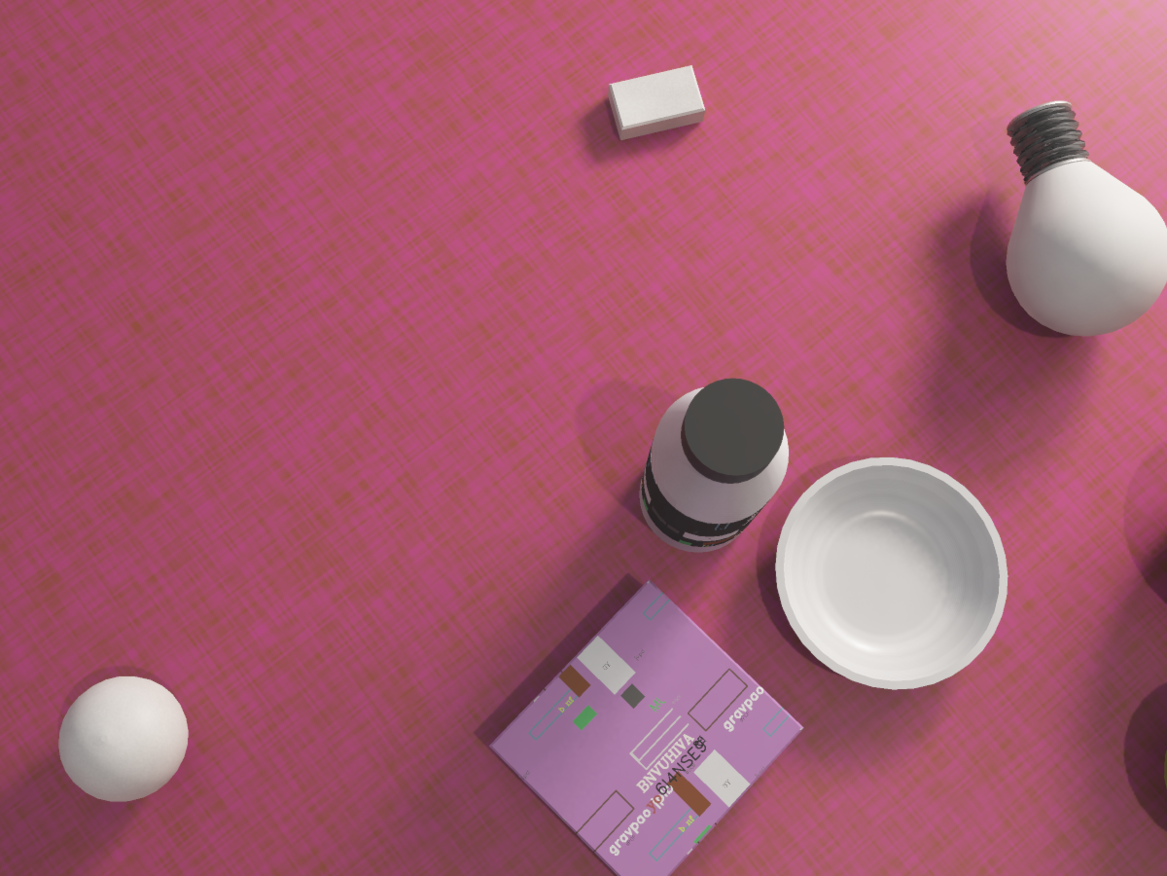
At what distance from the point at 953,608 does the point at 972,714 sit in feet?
0.130

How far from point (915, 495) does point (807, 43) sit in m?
0.195

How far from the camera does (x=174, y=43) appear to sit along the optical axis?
55.4cm

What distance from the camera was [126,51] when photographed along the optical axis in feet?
1.814

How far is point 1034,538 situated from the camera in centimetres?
51.4

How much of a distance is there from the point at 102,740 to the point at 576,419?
20.4 centimetres

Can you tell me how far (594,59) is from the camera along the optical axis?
0.555m

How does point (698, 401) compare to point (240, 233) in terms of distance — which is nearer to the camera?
point (698, 401)

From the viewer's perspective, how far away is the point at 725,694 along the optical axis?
47.5cm

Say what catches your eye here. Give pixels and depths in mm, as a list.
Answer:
- bottle [713, 464]: 402 mm
- bowl [891, 573]: 506 mm

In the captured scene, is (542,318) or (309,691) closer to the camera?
(309,691)

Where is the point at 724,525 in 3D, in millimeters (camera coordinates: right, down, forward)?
(47, 29, 448)

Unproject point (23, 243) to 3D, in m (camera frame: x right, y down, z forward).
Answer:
(-0.222, -0.077, 0.534)

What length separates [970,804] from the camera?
49.2 centimetres

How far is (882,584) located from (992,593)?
3.9cm

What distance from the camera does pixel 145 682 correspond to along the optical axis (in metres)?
0.470

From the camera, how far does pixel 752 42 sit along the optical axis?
55.8 cm
